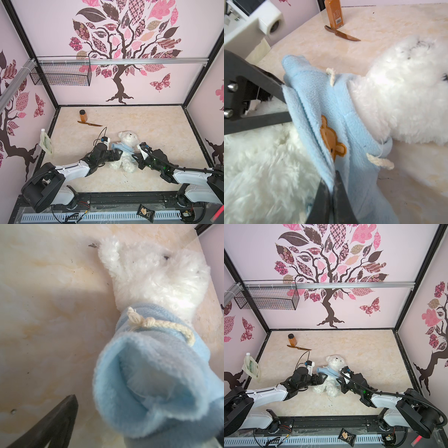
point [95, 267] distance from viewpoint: 0.186 metres
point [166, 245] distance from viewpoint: 0.323 metres
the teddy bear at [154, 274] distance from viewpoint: 0.133 metres
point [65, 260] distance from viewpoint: 0.166 metres
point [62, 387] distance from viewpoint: 0.138 metres
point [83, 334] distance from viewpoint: 0.159 metres
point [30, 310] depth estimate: 0.138 metres
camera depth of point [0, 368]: 0.120 metres
